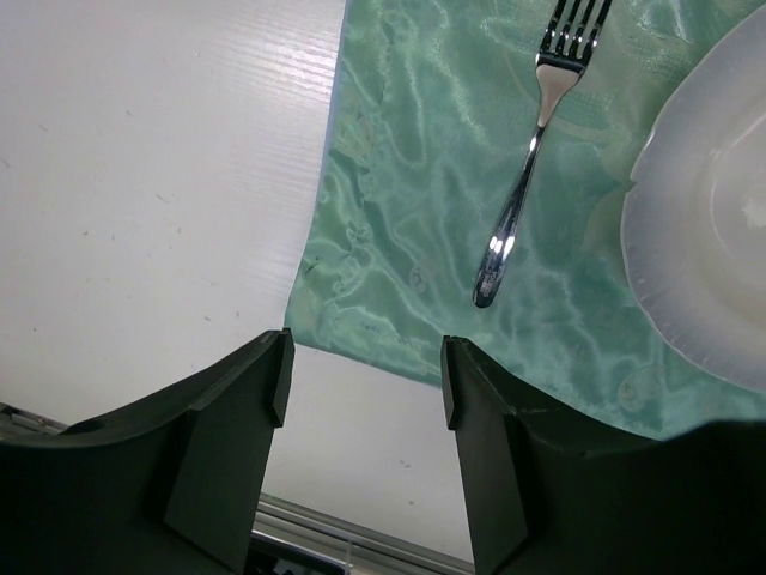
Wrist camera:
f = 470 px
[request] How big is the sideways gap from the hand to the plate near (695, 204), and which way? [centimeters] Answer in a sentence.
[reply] That's 16.8 cm right.
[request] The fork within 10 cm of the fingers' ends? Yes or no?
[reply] No.
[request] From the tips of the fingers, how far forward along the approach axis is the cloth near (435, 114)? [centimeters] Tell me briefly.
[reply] 16.0 cm ahead.
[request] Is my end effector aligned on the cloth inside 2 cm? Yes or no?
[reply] No.
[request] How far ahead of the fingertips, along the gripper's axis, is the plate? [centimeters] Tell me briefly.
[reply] Around 10.9 cm forward.
